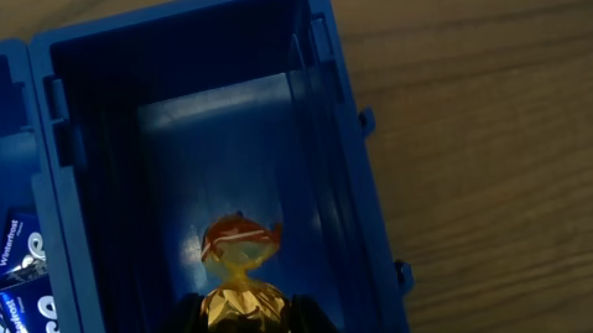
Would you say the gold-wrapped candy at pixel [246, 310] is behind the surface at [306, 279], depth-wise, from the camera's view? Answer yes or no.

No.

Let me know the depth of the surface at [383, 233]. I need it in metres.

0.132m.

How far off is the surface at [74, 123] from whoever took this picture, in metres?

0.135m.

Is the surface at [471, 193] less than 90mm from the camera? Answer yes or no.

No.

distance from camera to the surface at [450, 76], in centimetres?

22.8cm.

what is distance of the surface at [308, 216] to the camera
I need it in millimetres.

209mm.

